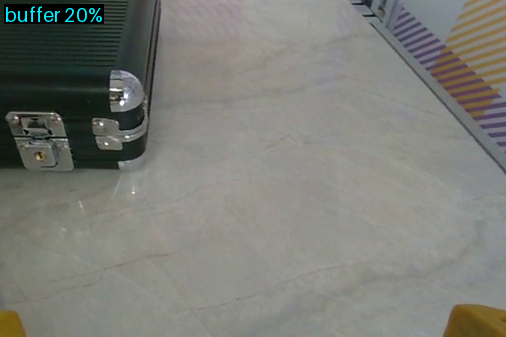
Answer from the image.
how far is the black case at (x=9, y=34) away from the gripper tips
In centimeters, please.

approximately 21 cm

